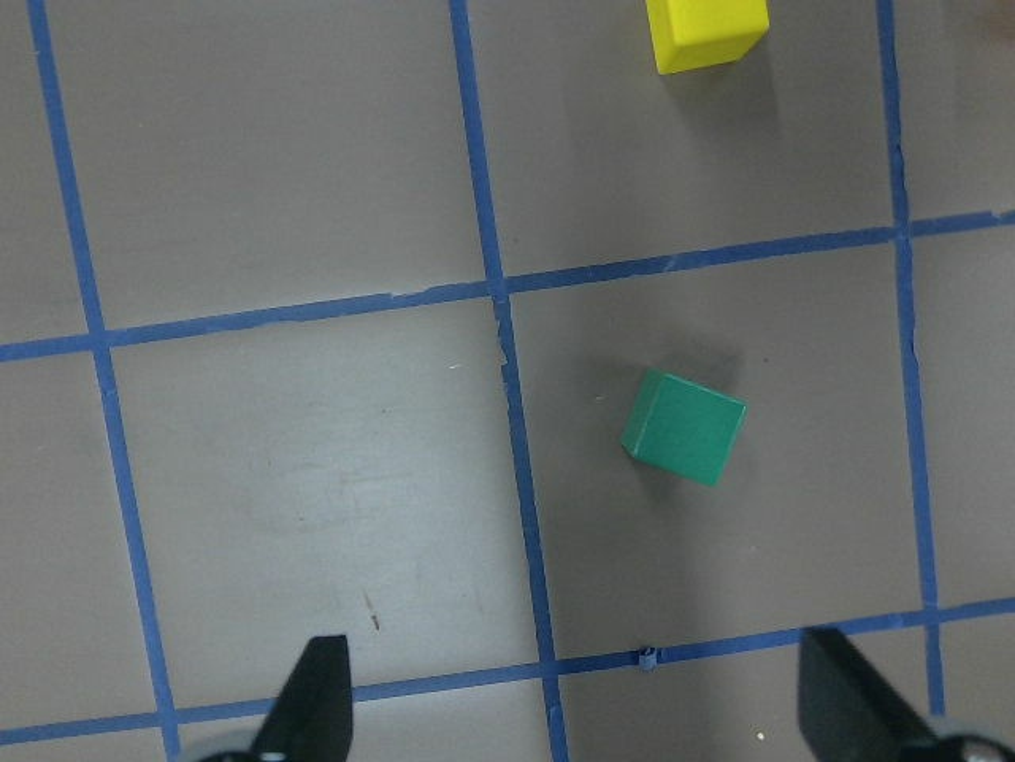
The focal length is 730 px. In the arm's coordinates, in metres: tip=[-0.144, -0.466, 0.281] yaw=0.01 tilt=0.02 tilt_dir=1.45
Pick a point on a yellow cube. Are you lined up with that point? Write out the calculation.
Yellow cube: pixel (695, 32)
Spot straight below the gripper: (531, 435)
Offset right in the image ≈ 0.085 m
Offset up in the image ≈ 0.216 m
Image right, in the arm's axes = (cos(yaw), sin(yaw)) = (cos(0.01), sin(0.01)) = (1.000, 0.010)
Image up, in the arm's axes = (-sin(yaw), cos(yaw)) = (-0.010, 1.000)
Move = offset right * image right + offset up * image up = 0.085 * (1.000, 0.010) + 0.216 * (-0.010, 1.000) = (0.083, 0.217) m
Target = tip + move = (-0.144, -0.466) + (0.083, 0.217) = (-0.061, -0.249) m
Length of the move = sqrt(0.083^2 + 0.217^2) = 0.232 m
Lined up (within 0.02 m)? 0.232 >= 0.02, so no
